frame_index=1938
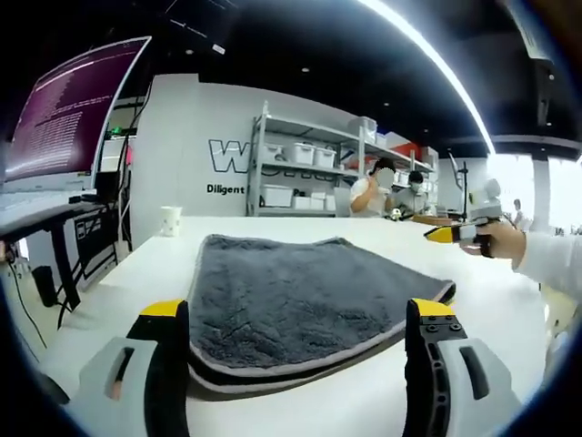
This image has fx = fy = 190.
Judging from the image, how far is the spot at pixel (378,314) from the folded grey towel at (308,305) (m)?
0.085
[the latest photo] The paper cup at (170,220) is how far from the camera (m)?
0.473
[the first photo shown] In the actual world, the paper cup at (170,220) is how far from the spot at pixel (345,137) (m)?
2.760
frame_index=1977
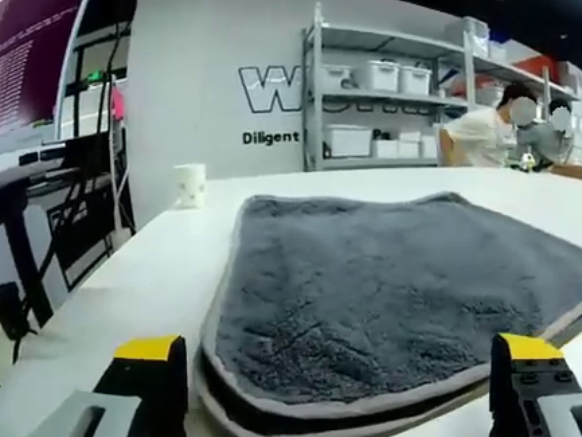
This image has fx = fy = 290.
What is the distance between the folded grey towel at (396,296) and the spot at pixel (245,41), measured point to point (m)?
2.863
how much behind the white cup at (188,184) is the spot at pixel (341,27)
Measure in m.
1.350
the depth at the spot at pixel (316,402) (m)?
0.106
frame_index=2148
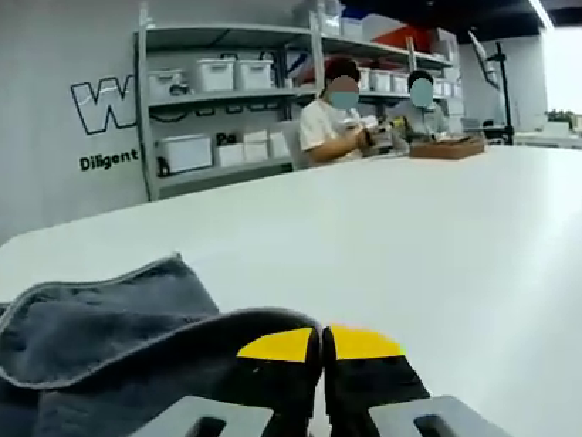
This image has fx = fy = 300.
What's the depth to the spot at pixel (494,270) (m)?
0.276
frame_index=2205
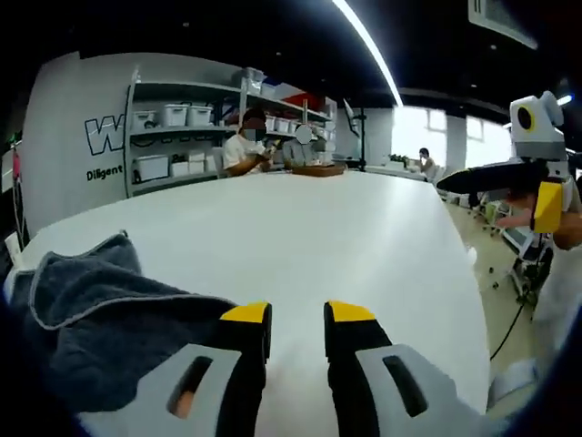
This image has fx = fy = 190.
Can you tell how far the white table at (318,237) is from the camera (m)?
0.347
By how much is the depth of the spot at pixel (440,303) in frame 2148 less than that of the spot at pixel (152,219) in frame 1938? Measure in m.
1.806
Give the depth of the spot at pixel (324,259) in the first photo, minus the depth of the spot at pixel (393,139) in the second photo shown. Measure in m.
-2.421
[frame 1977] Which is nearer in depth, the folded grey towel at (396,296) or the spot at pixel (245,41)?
folded grey towel at (396,296)
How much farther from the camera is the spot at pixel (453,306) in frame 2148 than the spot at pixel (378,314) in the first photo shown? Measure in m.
0.050
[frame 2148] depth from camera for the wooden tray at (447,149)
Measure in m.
1.118
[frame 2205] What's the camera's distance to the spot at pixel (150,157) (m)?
1.660
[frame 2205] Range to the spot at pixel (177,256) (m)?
0.259
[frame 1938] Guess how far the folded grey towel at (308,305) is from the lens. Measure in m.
0.211
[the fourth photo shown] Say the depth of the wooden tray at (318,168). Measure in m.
1.236
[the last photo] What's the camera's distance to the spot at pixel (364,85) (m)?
3.824
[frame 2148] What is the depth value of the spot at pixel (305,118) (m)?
1.671
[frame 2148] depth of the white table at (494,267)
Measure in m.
0.282
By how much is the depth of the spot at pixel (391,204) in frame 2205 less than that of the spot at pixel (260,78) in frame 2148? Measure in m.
1.603
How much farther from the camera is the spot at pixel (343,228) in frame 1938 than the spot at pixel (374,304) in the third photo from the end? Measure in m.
0.639
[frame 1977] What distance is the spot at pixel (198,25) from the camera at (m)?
2.171
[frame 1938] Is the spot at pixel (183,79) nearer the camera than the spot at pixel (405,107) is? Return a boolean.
True
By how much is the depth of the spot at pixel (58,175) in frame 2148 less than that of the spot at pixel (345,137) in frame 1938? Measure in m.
0.706
